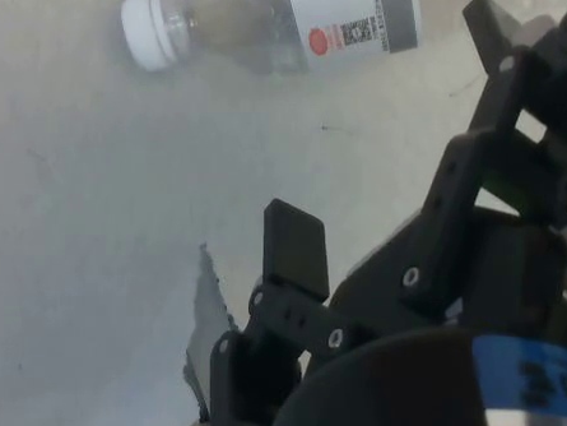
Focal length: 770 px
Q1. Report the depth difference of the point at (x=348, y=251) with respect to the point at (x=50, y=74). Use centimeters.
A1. ~8 centimeters

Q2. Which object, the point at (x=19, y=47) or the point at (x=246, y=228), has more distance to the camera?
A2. the point at (x=246, y=228)

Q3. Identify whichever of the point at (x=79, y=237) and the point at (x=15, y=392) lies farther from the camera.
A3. the point at (x=15, y=392)

